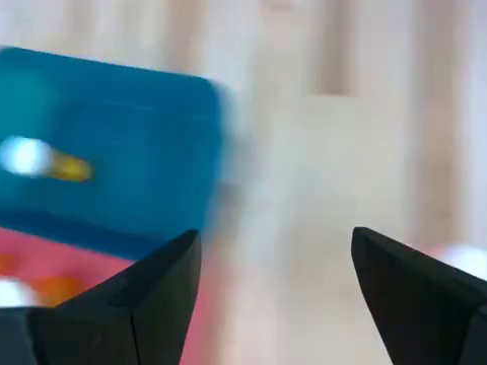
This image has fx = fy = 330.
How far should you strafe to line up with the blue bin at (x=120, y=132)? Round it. left: 0.12 meters
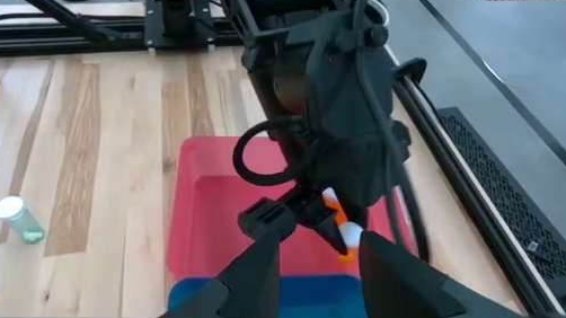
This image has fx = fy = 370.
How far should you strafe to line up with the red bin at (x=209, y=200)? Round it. left: 0.11 meters
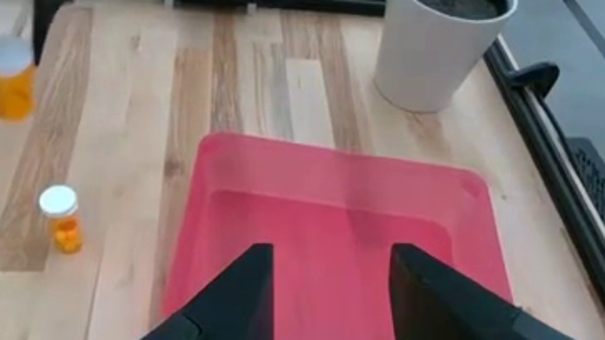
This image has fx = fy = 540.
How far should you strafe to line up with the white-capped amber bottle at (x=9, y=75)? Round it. left: 0.23 meters
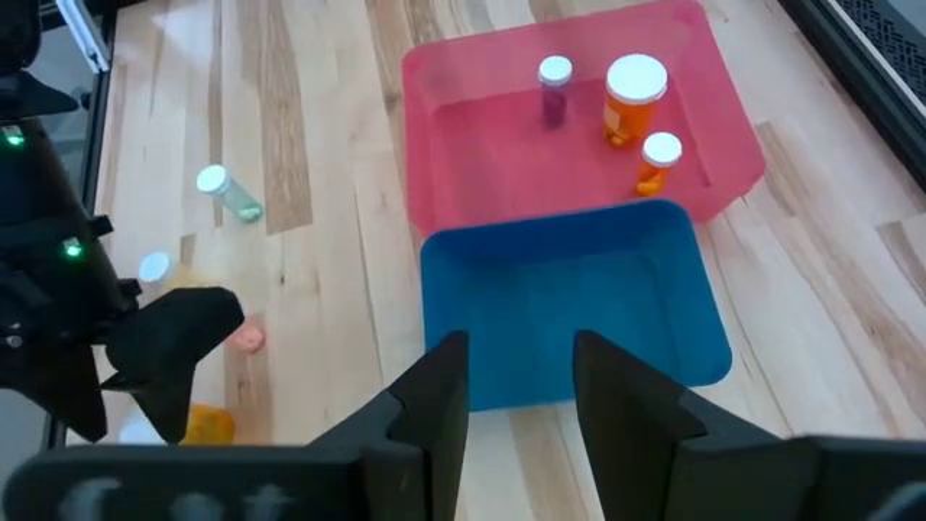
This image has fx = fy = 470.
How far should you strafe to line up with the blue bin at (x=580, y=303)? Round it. right: 0.08 meters
